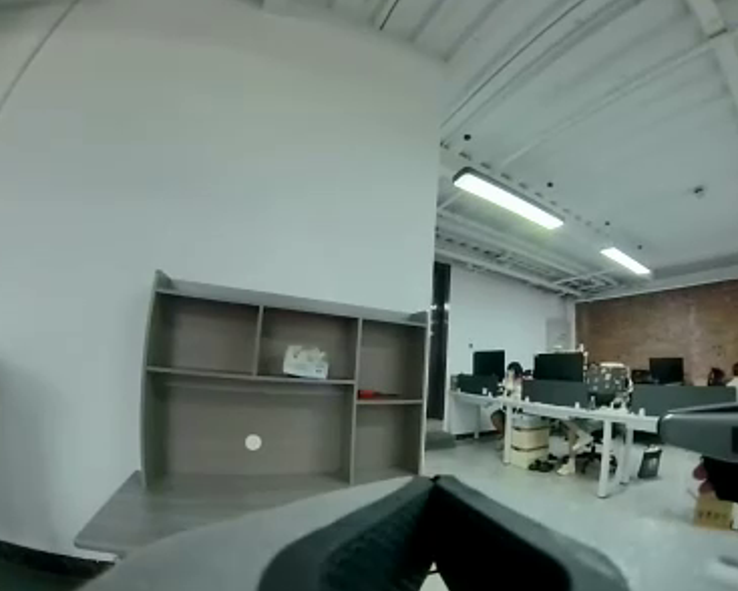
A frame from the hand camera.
### Which lies at a shorter distance from the camera: the point at (642,232) or the point at (660,304)?
the point at (642,232)

### Does the camera see the point at (650,332) at a greater distance than the point at (628,449)? Answer yes or no.
yes

### If you measured straight from the point at (340,240) to the point at (642,232) with a ruler, what would you get?
3.73 metres

### which is deeper the point at (340,240) or the point at (549,183)
the point at (549,183)

### What's the camera depth reading for the point at (405,240)?
1.26 metres

### Between the point at (405,240) and the point at (549,183), what's the distance?
2.12 metres

### I need the actual distance from the point at (650,332) to the point at (628,449), not the on-screen one.
2.67 metres

